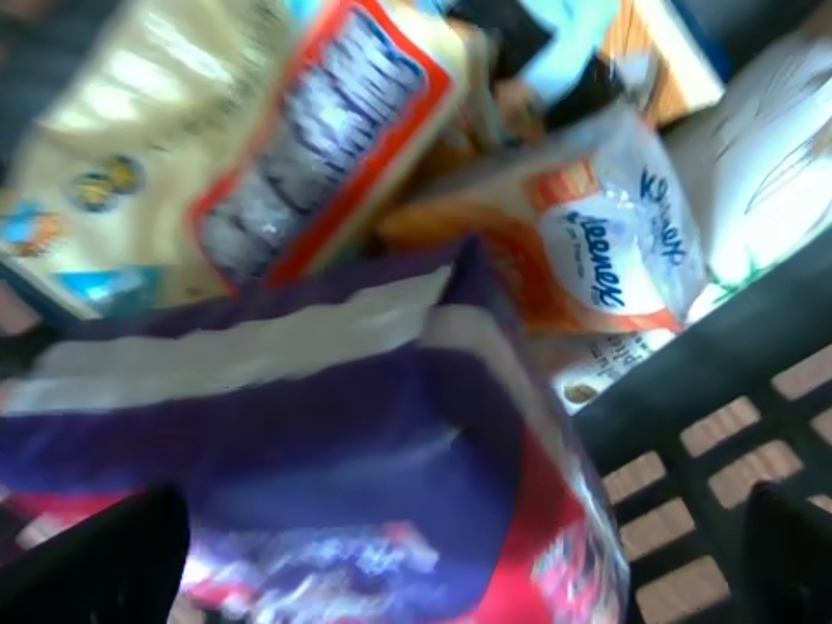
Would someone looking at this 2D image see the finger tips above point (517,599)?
yes
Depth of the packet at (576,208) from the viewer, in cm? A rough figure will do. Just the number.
13
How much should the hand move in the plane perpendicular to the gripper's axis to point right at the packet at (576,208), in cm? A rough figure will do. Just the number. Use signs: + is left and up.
(-3, 4)
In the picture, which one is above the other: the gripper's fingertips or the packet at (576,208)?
the packet at (576,208)
